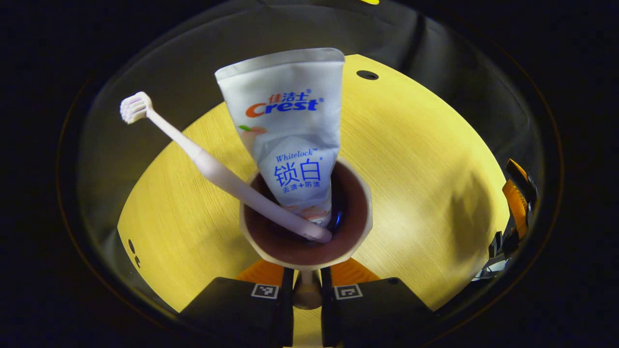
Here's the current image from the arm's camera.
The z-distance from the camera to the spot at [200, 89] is 18 centimetres.
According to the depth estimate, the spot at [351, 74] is 26 centimetres from the camera.
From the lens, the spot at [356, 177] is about 9 centimetres away.
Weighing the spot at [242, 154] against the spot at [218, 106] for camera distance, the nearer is the spot at [242, 154].
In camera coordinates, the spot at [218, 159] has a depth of 21 centimetres.
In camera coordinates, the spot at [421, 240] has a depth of 16 centimetres.
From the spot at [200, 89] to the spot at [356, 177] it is 29 centimetres.
